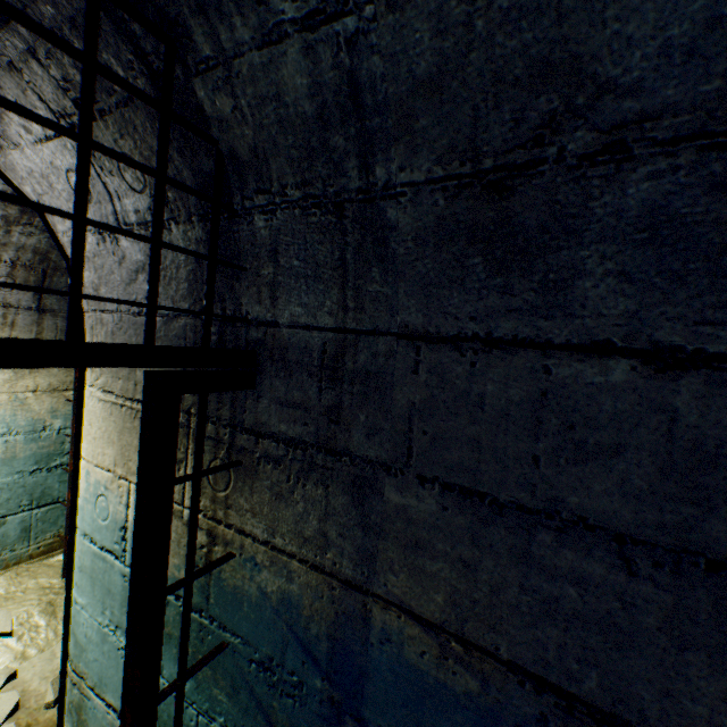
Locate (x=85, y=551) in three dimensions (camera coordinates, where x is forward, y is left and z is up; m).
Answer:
(1.62, 1.24, -0.84)

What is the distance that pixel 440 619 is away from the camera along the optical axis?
0.84m

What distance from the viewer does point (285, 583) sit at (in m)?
1.07

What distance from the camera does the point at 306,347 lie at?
1.03 meters

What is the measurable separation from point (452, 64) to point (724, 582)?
98 cm

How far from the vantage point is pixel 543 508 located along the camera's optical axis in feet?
2.39

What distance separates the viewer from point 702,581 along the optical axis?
60 cm

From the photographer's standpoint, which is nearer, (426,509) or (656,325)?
(656,325)

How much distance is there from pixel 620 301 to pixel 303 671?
124cm

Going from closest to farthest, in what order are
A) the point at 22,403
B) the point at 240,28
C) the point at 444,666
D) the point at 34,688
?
the point at 240,28 → the point at 444,666 → the point at 34,688 → the point at 22,403

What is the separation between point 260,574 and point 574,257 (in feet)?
3.90

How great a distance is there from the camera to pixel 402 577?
2.92ft

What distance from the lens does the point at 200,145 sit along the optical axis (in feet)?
3.26

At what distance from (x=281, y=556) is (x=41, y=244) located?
3100 mm

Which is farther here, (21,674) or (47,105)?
(21,674)

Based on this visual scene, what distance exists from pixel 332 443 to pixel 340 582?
1.22ft

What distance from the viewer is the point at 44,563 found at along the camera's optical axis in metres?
3.08

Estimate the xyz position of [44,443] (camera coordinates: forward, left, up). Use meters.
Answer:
(3.05, 2.67, -0.67)

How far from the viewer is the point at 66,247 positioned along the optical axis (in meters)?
1.58

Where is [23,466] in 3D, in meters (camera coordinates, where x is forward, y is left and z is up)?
(2.94, 2.75, -0.83)

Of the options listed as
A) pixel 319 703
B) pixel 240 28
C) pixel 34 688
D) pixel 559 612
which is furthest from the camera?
pixel 34 688

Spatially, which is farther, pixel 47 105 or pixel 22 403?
pixel 22 403

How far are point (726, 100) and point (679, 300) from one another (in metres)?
0.28
